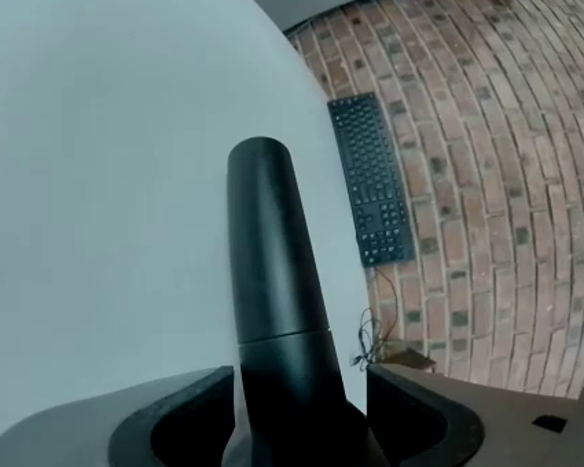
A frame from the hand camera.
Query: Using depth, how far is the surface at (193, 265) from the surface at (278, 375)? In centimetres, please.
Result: 7.2
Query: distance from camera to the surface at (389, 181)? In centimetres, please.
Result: 45.0
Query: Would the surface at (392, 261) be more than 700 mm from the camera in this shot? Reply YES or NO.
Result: NO
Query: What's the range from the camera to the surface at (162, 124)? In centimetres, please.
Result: 10.6
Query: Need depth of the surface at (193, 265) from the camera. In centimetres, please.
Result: 10.6
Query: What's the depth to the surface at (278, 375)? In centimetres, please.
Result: 8.6
